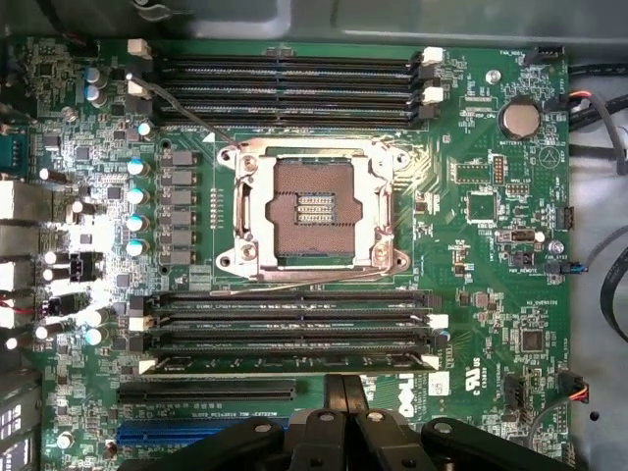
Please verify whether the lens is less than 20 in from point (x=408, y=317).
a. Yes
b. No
a
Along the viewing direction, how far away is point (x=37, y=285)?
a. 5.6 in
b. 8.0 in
b
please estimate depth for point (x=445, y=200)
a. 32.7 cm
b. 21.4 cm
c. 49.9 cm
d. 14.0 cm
b
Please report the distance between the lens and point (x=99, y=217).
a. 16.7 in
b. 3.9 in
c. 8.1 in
c
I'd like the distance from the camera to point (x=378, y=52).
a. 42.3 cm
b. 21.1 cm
b
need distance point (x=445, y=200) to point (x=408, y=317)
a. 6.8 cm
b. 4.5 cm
a
